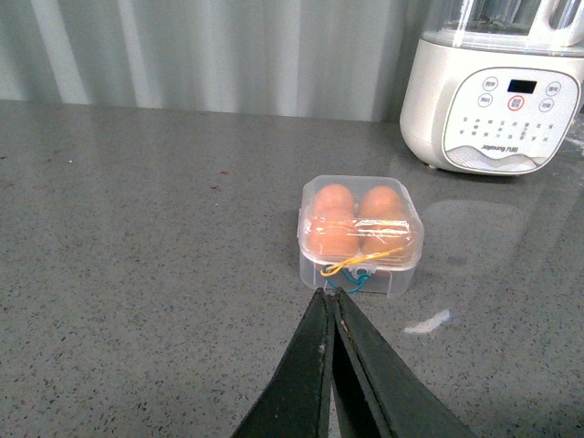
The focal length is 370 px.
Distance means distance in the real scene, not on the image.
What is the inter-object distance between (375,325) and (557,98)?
374 mm

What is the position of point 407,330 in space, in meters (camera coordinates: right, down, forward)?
(0.088, 0.080, 0.275)

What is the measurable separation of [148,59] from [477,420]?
2.468 feet

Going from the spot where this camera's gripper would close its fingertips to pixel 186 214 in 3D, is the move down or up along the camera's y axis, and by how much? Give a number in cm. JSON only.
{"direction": "up", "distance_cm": 3.2}

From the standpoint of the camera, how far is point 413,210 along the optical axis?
0.992 ft

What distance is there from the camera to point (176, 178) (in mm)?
474

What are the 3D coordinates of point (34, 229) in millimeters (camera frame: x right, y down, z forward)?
(-257, 5, 361)

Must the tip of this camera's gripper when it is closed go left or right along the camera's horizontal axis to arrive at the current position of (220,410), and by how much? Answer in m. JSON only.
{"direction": "left", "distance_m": 0.051}

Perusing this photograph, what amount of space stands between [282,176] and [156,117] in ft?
1.139

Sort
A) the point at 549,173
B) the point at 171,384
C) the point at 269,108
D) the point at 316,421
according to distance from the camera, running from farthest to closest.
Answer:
the point at 269,108
the point at 549,173
the point at 171,384
the point at 316,421

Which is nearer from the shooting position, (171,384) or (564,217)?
(171,384)

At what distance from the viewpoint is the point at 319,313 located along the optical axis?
8.5 centimetres

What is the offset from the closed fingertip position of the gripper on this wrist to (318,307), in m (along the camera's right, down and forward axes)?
(-0.002, -0.001, -0.014)

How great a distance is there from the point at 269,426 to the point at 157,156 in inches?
20.89

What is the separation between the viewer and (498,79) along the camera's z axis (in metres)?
0.426

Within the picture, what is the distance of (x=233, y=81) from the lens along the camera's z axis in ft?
2.333

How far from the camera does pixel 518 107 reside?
0.439m

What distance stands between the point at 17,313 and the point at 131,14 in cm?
59.4

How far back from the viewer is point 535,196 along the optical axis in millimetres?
479

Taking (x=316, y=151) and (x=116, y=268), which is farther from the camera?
(x=316, y=151)

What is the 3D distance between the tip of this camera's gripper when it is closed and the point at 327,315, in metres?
0.017

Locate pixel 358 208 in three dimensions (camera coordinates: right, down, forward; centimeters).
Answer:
(6.0, -1.5, 32.8)

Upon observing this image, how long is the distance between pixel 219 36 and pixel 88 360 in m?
0.614

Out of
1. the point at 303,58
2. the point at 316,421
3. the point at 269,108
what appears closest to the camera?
the point at 316,421

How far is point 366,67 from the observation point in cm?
68.5

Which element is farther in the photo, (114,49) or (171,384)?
(114,49)

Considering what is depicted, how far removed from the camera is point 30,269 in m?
0.311
